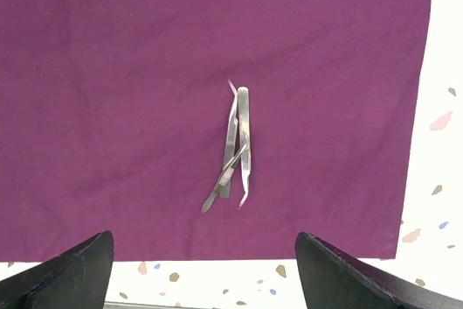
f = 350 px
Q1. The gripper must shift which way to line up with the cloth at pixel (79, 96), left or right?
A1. left

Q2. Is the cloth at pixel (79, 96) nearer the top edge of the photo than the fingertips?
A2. yes

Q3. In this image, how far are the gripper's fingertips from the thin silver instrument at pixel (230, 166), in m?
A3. 0.198 m

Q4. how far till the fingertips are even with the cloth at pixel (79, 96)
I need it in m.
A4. 0.209 m

